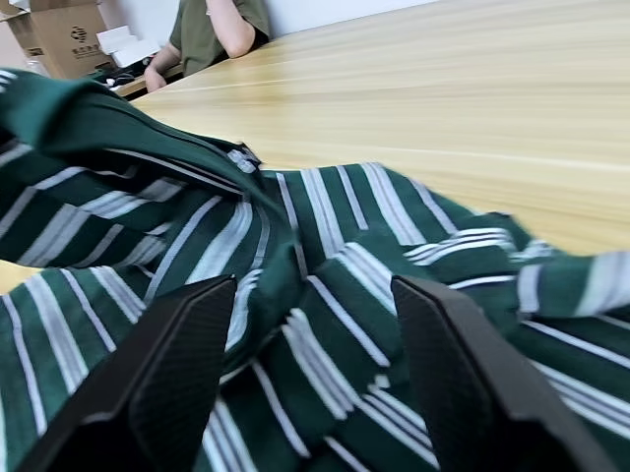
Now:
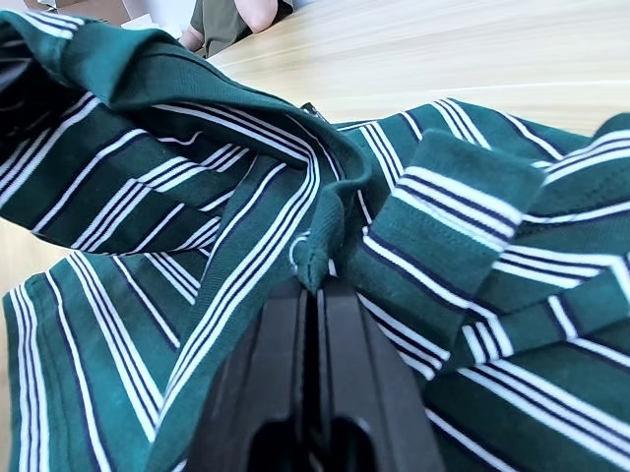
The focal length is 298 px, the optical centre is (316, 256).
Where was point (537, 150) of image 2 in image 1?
[436, 220]
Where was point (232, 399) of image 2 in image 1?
on the gripper
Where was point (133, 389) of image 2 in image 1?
hidden
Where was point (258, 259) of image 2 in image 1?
hidden
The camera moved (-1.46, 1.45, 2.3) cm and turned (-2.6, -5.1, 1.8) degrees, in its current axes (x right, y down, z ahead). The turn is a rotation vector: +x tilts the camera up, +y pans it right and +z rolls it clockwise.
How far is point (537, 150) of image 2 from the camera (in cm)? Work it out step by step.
In image 1: (436, 220)
Lens distortion: small
Without the rotation = (436, 220) rotated by (2.6, 5.1, -1.8) degrees = (468, 200)
Shift in x = 468 − 537 = -69 px
Pixels from centre = 468 − 316 = 152 px
Depth = (focal length × move right − pixels from centre × move ahead) / shift = (298 × (-1.46) − 152 × 2.3) / (-69) = (-435.08 − 349.6) / (-69) = -784.68 / (-69) = 11.4 cm
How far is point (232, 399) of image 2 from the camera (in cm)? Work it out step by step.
In image 1: it moves with the camera, so can't triangulate
Estimated depth ≈ 6.0 cm
